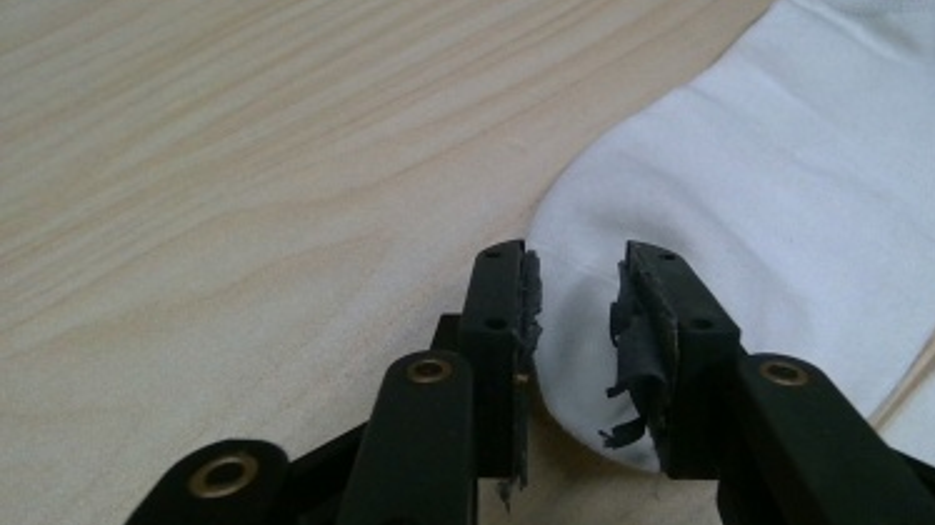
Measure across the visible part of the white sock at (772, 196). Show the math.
Actual size ≈ 8.5 cm
Edge pixels: (683, 88), (910, 364)
Apparent size = sqrt((910 - 683)^2 + (364 - 88)^2) = 357 px
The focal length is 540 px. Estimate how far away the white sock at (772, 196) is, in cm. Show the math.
Depth = focal length * actual size / apparent size = 540 * 8.5 / 357 = 12.9 cm
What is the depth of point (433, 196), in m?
0.128
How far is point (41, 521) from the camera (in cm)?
9.2
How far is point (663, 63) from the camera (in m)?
0.155
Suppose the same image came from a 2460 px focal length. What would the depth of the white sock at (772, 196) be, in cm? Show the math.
Depth = focal length * actual size / apparent size = 2460 * 8.5 / 357 = 58.6 cm
